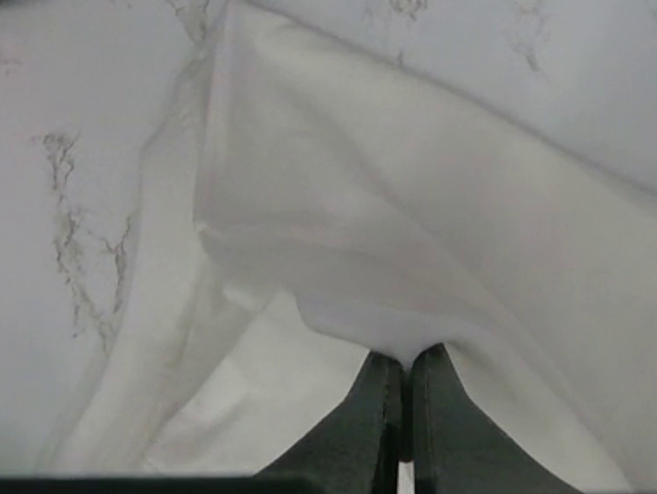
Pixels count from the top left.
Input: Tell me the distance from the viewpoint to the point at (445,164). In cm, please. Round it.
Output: Maybe 26 cm.
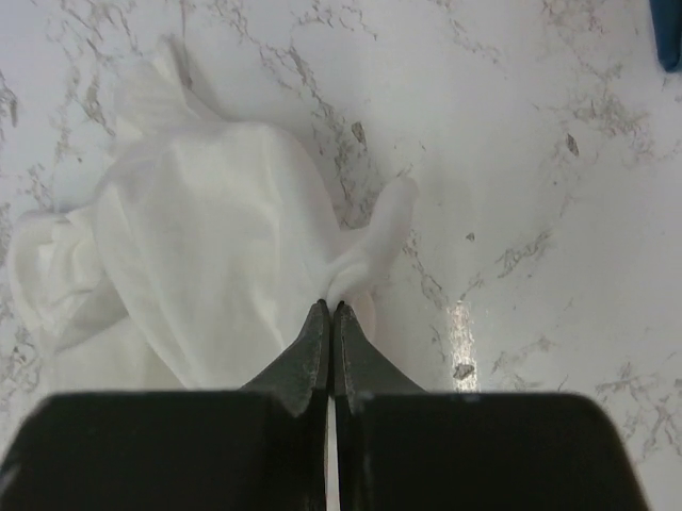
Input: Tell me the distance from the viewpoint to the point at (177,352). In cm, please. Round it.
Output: Maybe 22 cm.
